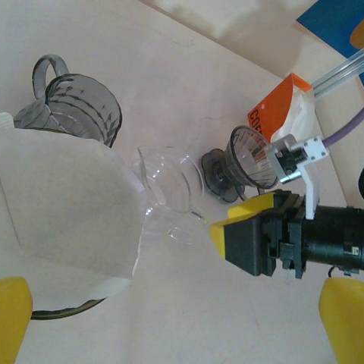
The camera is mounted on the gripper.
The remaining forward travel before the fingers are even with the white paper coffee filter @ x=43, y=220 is 9.9 cm.
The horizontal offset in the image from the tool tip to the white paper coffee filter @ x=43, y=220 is 8.8 cm left.
